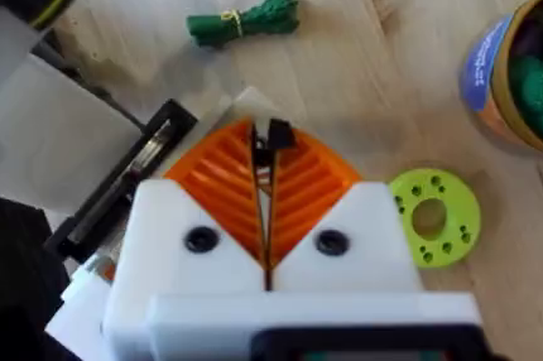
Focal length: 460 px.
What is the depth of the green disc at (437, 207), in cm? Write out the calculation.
Physical size: about 8.8 cm
Edges: (425, 168), (455, 261)
Size in the image = sqrt((455 - 425)^2 + (261 - 168)^2) = 98 px
Depth = focal length * physical size / size in the image = 460 * 8.8 / 98 = 41.3 cm
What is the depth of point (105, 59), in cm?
43.8
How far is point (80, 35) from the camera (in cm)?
43.9
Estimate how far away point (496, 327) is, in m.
0.432
